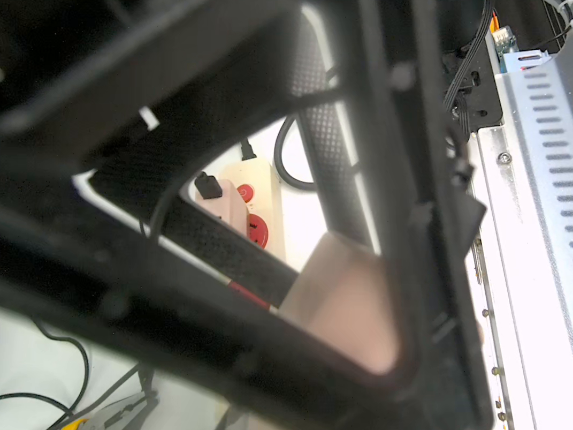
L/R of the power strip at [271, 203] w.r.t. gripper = left
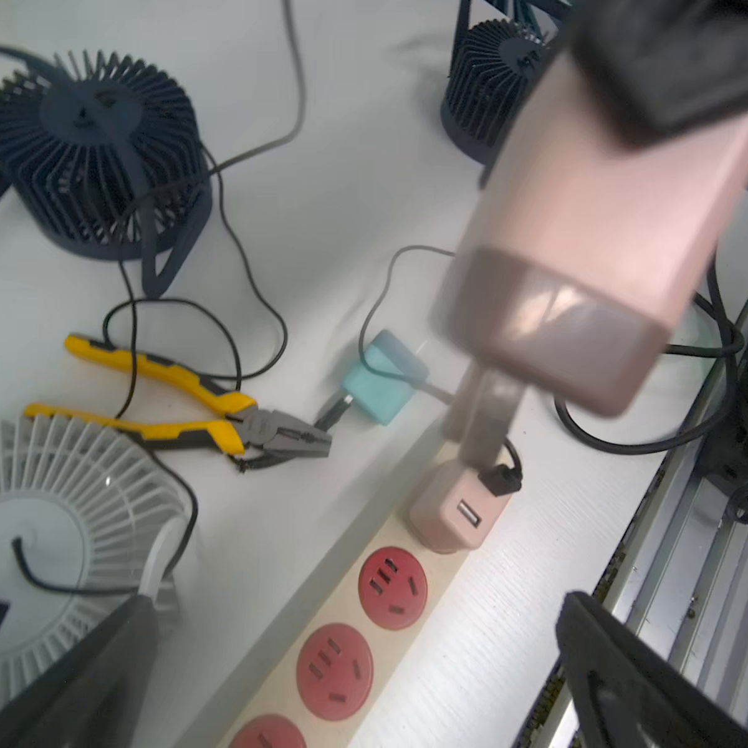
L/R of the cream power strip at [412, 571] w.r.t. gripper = right
